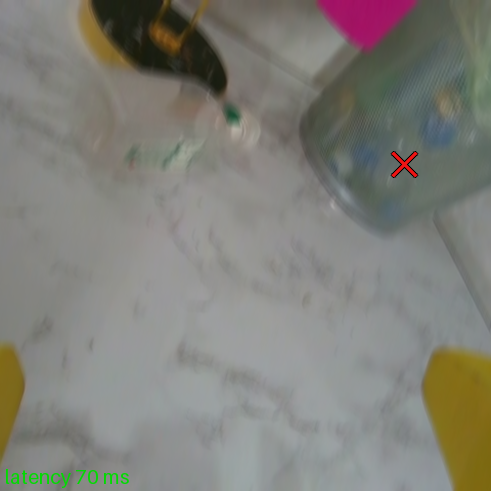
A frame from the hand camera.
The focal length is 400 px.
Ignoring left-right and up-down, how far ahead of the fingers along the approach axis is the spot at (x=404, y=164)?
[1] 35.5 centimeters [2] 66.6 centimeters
1
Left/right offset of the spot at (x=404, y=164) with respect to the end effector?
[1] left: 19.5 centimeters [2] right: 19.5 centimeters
2
